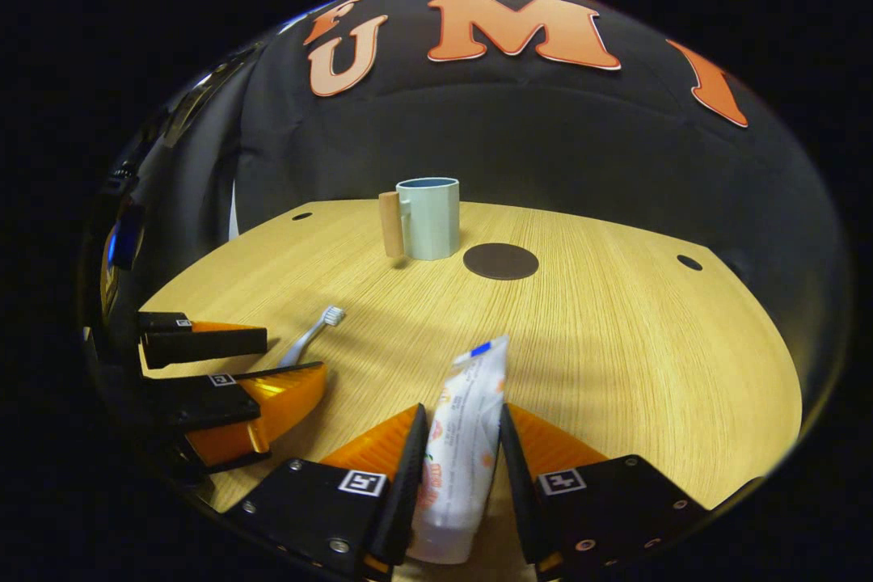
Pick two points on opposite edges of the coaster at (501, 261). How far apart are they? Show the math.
Real span ~ 9.6 cm
Opposite edges: (463, 261), (538, 261)
Span in the image = 538 - 463 = 75 px
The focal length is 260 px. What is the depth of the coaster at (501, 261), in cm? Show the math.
Depth = focal length * real span / span in the image = 260 * 9.6 / 75 = 33.3 cm
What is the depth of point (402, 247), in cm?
28.6
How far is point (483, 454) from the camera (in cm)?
10.8
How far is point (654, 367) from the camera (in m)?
0.175
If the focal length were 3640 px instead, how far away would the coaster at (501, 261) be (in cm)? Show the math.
Depth = focal length * real span / span in the image = 3640 * 9.6 / 75 = 465.9 cm
